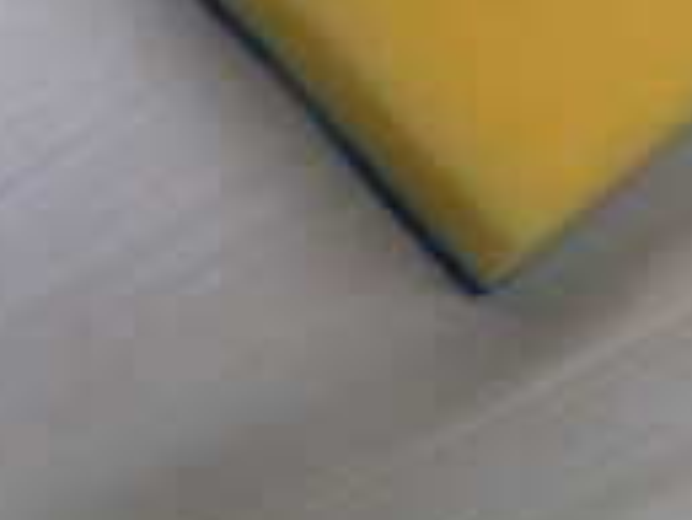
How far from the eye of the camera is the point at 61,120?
186 mm

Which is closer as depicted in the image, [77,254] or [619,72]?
[619,72]

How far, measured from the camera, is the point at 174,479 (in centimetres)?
17.5

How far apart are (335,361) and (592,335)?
0.04m

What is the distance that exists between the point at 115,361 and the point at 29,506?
2.6 cm

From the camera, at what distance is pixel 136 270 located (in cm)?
18.1

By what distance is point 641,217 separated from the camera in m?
0.19

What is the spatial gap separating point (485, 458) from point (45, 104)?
0.292 feet

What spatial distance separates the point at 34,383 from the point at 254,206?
1.75 inches

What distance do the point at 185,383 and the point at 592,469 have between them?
2.43 inches

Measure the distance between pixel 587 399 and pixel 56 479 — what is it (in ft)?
0.27

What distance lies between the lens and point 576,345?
7.27 inches

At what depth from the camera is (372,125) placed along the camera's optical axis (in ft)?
0.55

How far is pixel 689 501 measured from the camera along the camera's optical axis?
0.18 meters

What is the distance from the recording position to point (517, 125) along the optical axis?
15.7 centimetres

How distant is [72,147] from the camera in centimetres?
18.5

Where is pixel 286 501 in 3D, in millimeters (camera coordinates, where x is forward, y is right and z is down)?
(176, -9, 36)

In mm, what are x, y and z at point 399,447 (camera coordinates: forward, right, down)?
(179, 7, 28)

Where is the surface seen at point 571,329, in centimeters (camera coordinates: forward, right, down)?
(18.5, 3.3, 1.1)
